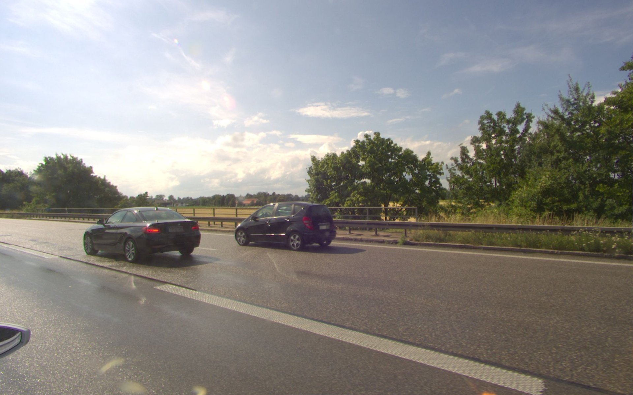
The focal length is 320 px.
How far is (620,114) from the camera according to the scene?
12.5m

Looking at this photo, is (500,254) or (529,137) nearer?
(500,254)

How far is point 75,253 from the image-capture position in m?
10.2

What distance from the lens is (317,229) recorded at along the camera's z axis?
9970 mm

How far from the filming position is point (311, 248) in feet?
32.9

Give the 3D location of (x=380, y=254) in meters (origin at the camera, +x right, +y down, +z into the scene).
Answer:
(1.84, 1.45, 9.44)

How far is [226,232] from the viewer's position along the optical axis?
57.8 feet

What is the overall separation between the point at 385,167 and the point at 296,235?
1683cm

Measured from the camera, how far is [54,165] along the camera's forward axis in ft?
155

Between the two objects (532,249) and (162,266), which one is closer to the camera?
(162,266)

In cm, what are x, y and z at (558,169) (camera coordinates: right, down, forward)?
(1045, -142, 1398)

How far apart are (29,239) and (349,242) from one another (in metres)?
14.6

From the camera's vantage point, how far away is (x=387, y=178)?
26.2 m

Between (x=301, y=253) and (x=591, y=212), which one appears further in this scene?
(x=591, y=212)

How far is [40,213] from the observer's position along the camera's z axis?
137ft

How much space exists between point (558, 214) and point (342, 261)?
10.5m

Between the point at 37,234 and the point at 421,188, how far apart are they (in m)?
22.9

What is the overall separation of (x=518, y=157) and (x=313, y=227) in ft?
40.4

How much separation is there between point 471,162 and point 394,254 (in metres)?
11.8

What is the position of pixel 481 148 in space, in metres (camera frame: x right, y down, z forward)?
(9.44, -3.04, 18.52)

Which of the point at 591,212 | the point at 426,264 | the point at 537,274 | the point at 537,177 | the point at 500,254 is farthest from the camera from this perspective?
the point at 537,177

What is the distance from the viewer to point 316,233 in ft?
32.9

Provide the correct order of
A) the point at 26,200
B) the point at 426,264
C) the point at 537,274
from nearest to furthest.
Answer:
the point at 537,274, the point at 426,264, the point at 26,200
